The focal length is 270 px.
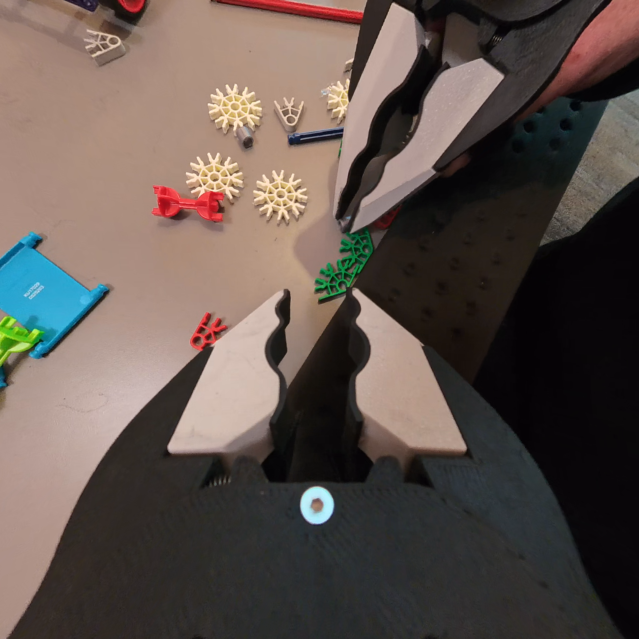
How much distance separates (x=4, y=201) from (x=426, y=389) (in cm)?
26.9

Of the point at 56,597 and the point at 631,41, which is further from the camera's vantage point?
the point at 631,41

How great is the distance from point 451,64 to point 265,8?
182mm

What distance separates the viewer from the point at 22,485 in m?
0.151

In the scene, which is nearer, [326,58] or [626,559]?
[626,559]

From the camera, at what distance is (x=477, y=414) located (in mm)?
70

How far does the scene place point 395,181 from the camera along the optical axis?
150 mm

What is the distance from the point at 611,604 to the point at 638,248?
195 mm

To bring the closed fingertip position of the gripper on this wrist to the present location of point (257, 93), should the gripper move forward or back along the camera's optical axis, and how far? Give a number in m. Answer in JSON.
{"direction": "forward", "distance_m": 0.053}

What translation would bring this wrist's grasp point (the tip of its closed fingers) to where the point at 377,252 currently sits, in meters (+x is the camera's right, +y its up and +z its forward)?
(0.040, 0.031, 0.034)

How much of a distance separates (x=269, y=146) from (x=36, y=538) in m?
0.282

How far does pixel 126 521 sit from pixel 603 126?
7.803 feet

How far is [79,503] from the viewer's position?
0.053 metres

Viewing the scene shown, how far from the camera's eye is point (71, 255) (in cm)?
17.2

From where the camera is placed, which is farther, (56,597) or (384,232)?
(384,232)

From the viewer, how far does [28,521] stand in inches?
5.86

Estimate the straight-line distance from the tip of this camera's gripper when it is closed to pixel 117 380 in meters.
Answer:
0.136

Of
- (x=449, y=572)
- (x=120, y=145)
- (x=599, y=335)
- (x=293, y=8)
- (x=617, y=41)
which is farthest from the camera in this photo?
(x=293, y=8)

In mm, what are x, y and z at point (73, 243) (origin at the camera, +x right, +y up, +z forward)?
(-159, 49, 174)

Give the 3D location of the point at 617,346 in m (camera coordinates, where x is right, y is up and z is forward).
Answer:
(0.166, -0.015, 0.149)

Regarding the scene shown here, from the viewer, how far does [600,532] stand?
0.146 m

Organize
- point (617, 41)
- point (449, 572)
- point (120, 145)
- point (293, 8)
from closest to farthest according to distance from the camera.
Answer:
point (449, 572)
point (617, 41)
point (120, 145)
point (293, 8)

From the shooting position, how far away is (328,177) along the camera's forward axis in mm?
201

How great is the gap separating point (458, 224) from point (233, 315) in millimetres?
166

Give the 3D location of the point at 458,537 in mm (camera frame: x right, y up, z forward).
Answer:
(23, -37, 45)

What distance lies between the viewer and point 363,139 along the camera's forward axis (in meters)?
0.152

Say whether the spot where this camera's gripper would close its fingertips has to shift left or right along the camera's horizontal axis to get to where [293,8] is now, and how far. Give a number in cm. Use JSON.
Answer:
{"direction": "left", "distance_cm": 2.1}
